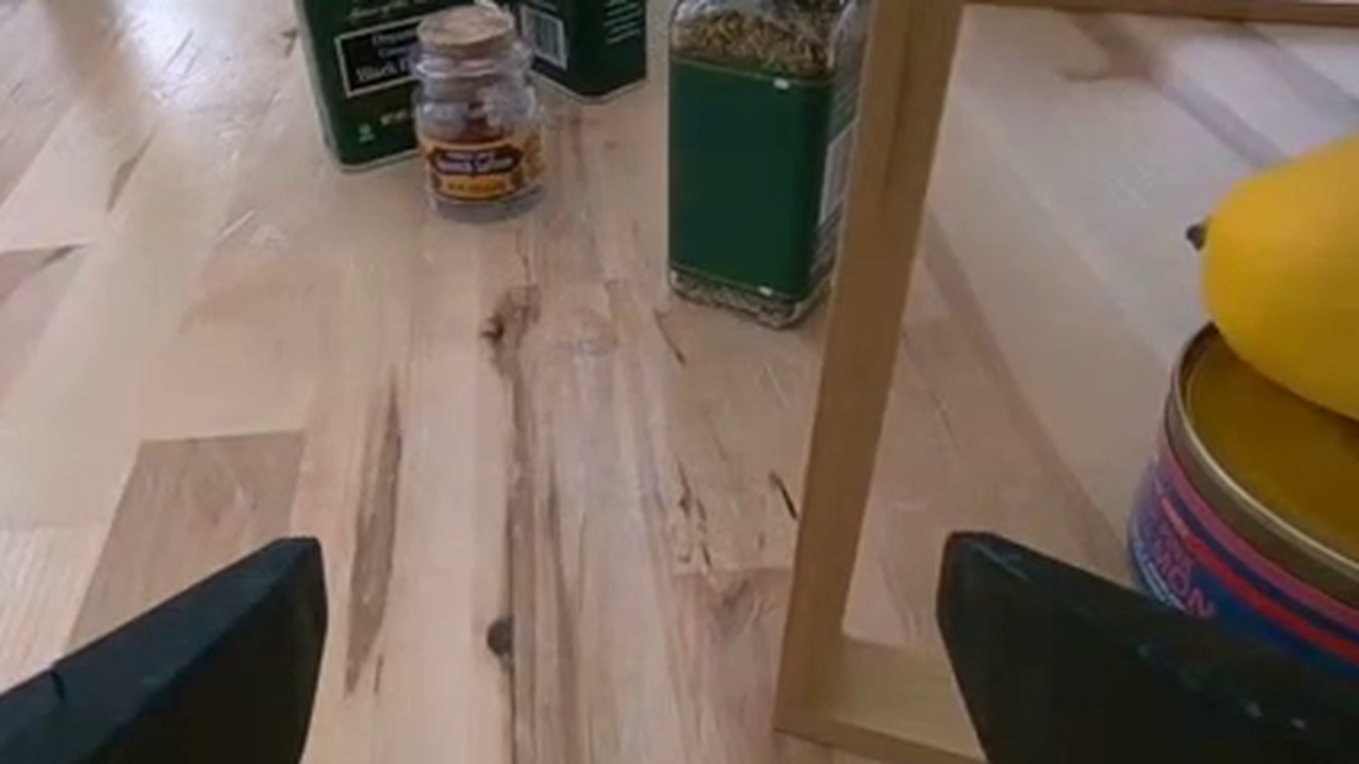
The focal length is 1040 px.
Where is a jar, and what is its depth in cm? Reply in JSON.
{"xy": [475, 93], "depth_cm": 31.5}
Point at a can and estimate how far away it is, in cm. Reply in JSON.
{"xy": [1347, 536], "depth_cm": 16.6}
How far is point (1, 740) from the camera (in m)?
0.064
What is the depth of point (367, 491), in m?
0.250
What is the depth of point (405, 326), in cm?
30.0
